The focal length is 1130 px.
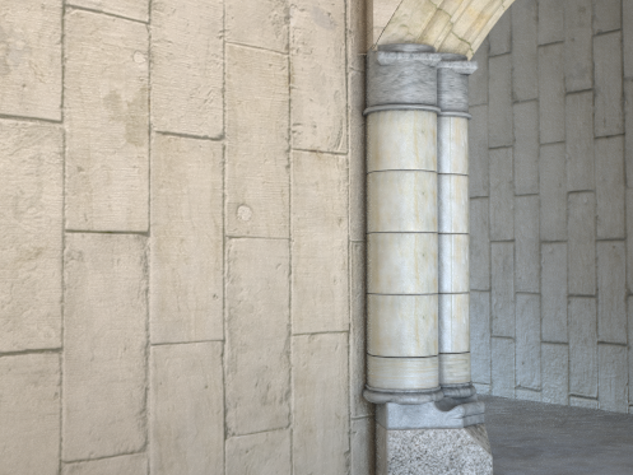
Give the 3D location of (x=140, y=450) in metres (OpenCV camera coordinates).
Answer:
(-0.55, 0.66, 3.57)

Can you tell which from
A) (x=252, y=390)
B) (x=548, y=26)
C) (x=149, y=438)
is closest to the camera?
(x=149, y=438)

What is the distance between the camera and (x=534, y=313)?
7745mm

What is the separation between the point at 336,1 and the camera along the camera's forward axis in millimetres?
4315

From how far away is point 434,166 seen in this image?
428cm

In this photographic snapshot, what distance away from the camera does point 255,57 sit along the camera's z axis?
398 centimetres

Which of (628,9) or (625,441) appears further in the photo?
(628,9)

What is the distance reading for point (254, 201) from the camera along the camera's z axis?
156 inches

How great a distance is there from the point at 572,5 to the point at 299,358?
14.1 feet

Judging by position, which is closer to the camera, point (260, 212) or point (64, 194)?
point (64, 194)

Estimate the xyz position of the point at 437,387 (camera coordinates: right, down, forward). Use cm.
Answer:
(46, 56, 425)

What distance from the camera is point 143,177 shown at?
359cm

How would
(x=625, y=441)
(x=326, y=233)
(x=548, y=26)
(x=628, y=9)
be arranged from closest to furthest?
(x=326, y=233), (x=625, y=441), (x=628, y=9), (x=548, y=26)

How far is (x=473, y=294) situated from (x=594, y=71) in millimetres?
1890

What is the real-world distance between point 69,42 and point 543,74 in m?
4.92

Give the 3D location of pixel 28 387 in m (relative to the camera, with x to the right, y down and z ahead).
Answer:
(-0.82, 0.43, 3.27)

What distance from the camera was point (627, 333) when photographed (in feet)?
23.3

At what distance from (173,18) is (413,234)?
3.94ft

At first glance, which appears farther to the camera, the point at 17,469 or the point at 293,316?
the point at 293,316

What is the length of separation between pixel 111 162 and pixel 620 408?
4.63m

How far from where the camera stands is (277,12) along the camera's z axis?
4.06m

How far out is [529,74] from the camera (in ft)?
25.6

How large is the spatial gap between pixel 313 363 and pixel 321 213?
1.83 feet
